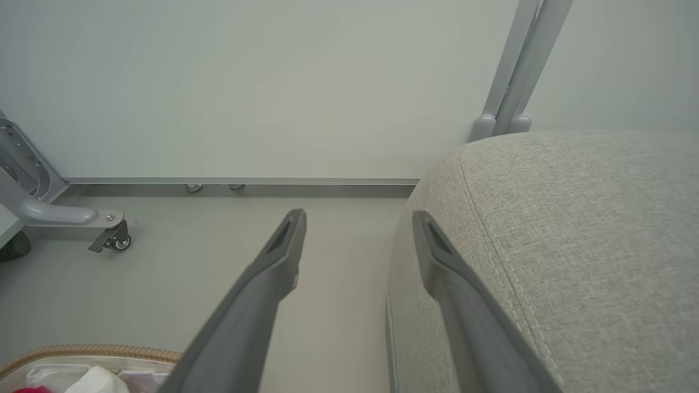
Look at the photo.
camera depth of point [641, 61]	16.5in
point [455, 295] camera depth	2.8in
direct distance point [445, 216]–point [340, 61]	13.2in
point [340, 61] z distance from camera	17.1in
camera range to point [445, 216]	8.5in
d(point [482, 162], point [348, 380])	14.0in
